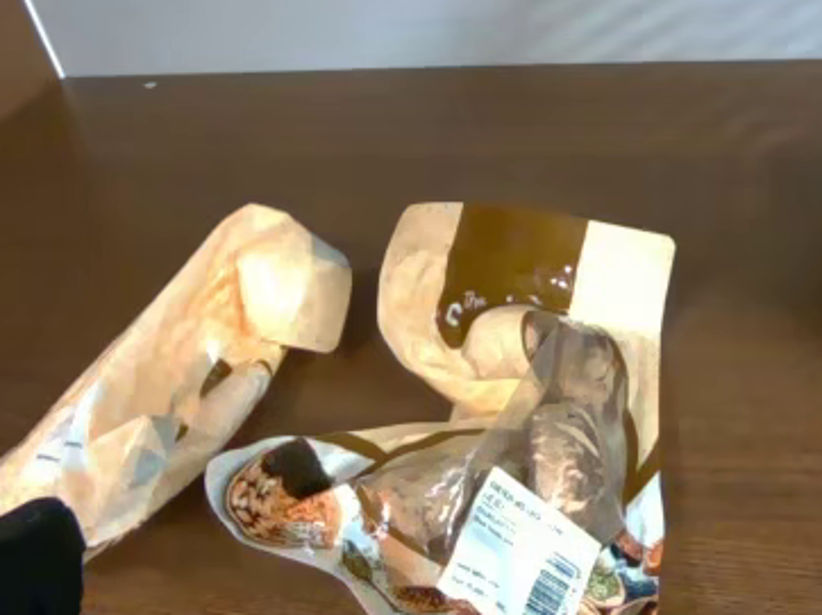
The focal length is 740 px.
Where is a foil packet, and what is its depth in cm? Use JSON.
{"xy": [262, 318], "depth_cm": 33.3}
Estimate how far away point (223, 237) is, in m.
0.352
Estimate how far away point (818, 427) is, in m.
0.295
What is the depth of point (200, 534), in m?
0.281
